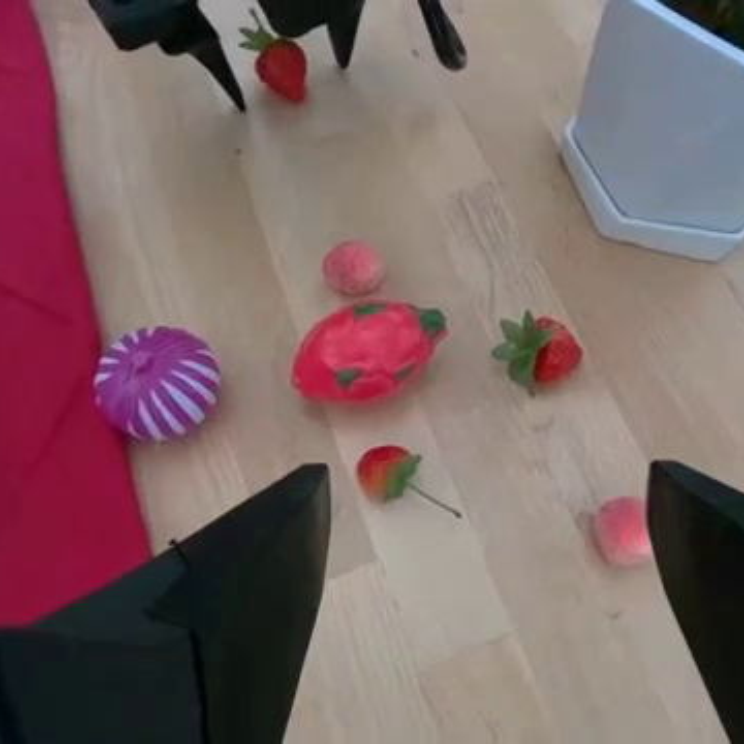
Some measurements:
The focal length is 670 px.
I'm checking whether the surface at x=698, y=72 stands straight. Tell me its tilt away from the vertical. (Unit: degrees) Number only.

5

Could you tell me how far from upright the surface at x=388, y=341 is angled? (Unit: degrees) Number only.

67

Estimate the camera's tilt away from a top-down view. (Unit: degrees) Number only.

24

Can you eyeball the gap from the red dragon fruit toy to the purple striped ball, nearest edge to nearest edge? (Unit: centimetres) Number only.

3.5

